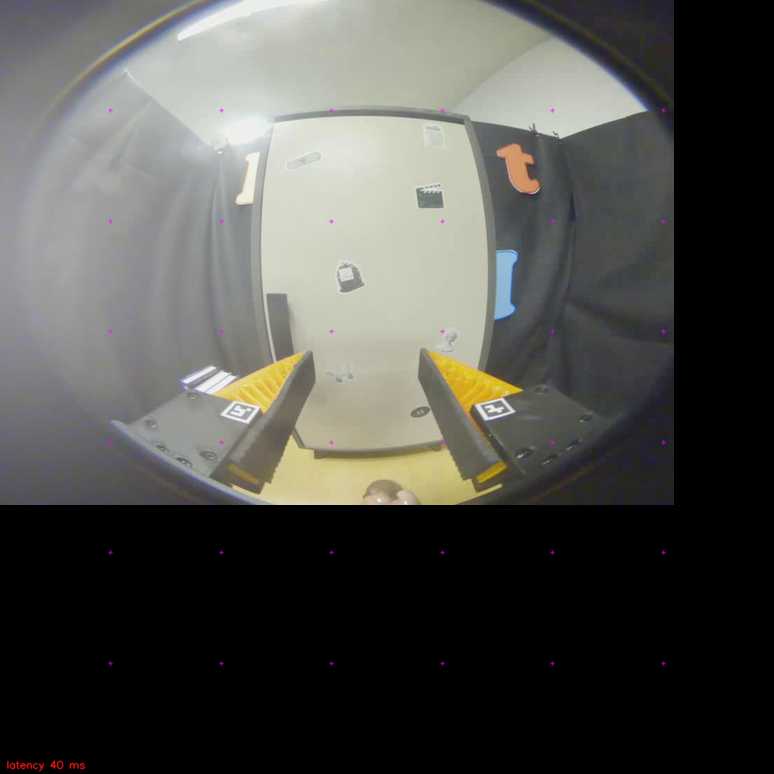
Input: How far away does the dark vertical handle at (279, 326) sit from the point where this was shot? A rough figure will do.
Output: 0.30 m
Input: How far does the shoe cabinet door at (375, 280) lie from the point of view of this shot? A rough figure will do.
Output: 0.32 m
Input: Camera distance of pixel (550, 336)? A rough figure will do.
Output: 0.63 m
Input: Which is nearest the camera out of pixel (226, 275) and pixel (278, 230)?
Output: pixel (278, 230)
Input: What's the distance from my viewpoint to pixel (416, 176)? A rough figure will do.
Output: 0.33 m
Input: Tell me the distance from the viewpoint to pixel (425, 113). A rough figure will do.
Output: 0.34 m
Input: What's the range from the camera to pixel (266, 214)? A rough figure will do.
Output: 0.34 m
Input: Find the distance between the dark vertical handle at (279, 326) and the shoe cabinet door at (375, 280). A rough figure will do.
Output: 0.15 m
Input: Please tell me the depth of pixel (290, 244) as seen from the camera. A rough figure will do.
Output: 0.34 m
